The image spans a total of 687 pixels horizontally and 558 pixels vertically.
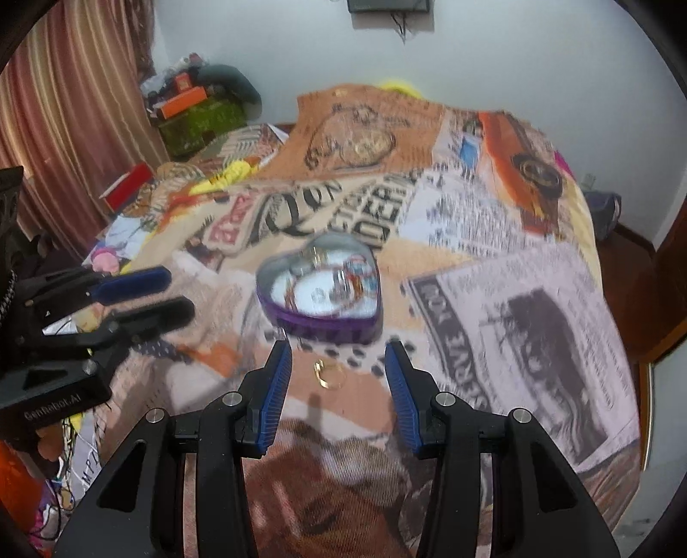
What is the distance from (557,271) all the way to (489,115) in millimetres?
638

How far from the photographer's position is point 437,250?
0.259 metres

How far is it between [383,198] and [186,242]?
10.23 inches

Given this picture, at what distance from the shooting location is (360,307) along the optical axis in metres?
0.189

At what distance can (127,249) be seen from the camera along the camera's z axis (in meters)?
0.612

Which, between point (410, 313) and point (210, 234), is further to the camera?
point (210, 234)

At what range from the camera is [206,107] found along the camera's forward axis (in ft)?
3.880

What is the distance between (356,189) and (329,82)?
1334mm

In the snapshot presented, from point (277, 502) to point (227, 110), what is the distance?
184.0cm

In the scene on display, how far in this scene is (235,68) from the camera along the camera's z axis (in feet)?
3.733

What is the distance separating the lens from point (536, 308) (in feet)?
0.634

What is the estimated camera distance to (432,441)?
0.063 metres

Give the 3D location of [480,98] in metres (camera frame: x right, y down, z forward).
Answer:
(0.744, -0.946, 0.956)

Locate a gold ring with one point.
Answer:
(328, 374)

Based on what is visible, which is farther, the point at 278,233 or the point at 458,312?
the point at 278,233

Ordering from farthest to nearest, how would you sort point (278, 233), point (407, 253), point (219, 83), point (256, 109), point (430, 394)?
point (256, 109)
point (219, 83)
point (278, 233)
point (407, 253)
point (430, 394)

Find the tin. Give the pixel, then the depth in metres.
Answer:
[326, 320], 0.185 metres

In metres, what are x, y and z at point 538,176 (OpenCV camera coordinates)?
(0.482, -0.254, 0.451)

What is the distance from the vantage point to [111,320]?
0.094 metres
